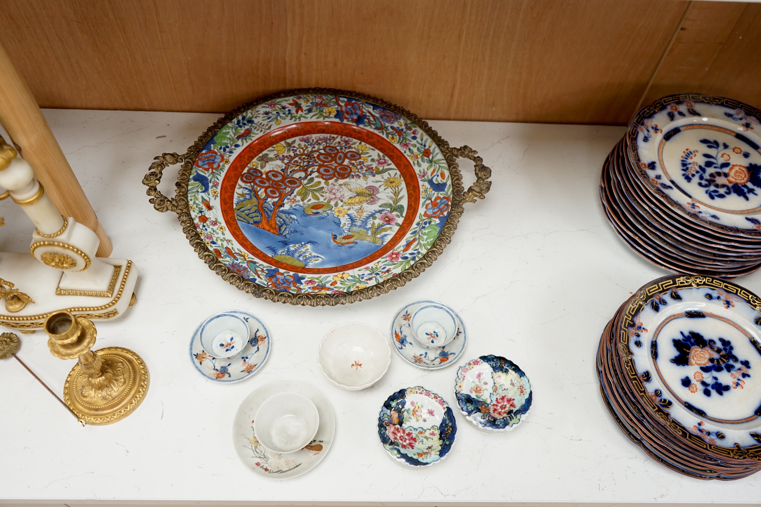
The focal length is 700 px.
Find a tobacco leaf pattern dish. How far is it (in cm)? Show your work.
Position in the image: (317, 195)
Edges: (153, 198), (488, 189)
Apparent span = √((488 - 153)² + (198 - 189)²) = 335 px
Physical span ≈ 51.0 cm
Depth = focal length · physical span / apparent span = 700 · 51.0 / 335 = 106.6 cm
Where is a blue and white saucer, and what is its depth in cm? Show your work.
Position in the image: (237, 362)
Edges: (195, 368), (269, 337)
Apparent span = √((269 - 195)² + (368 - 337)²) = 80 px
Physical span ≈ 10.9 cm
Depth = focal length · physical span / apparent span = 700 · 10.9 / 80 = 95.4 cm
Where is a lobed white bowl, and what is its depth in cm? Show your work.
Position in the image: (354, 356)
Edges: (317, 356), (390, 355)
Apparent span = √((390 - 317)² + (356 - 355)²) = 73 px
Physical span ≈ 10.1 cm
Depth = focal length · physical span / apparent span = 700 · 10.1 / 73 = 96.8 cm
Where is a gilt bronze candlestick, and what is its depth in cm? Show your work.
Position in the image: (96, 371)
Edges: (53, 313), (129, 413)
Apparent span = √((129 - 53)² + (413 - 313)²) = 126 px
Physical span ≈ 16.4 cm
Depth = focal length · physical span / apparent span = 700 · 16.4 / 126 = 91.1 cm
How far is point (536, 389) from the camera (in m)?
0.961
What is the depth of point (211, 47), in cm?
110.6
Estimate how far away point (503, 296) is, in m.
1.035
